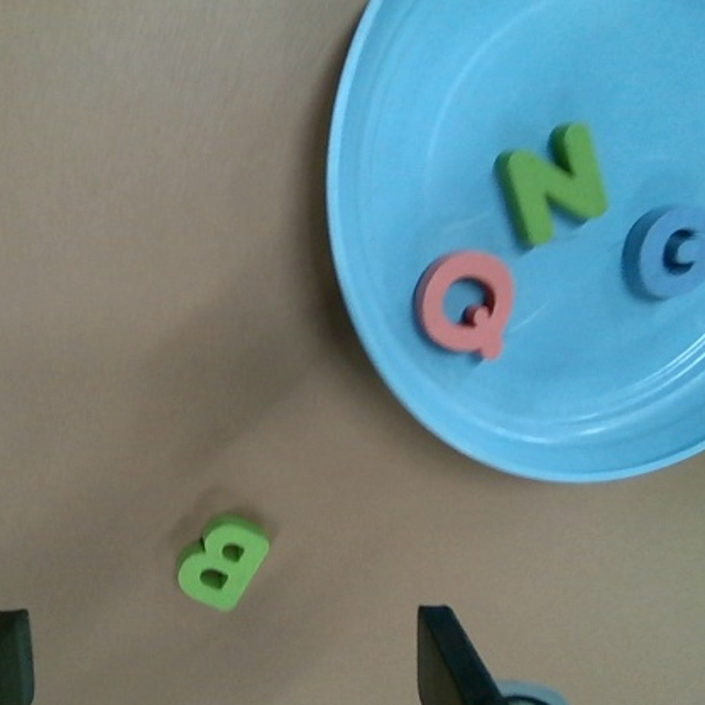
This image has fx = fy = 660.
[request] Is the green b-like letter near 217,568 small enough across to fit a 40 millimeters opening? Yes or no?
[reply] Yes.
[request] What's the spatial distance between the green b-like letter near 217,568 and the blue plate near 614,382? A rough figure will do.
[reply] 159 millimeters.
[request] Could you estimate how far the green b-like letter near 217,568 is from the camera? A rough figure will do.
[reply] 227 millimeters.
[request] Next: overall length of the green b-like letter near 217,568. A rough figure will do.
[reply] 33 millimeters.
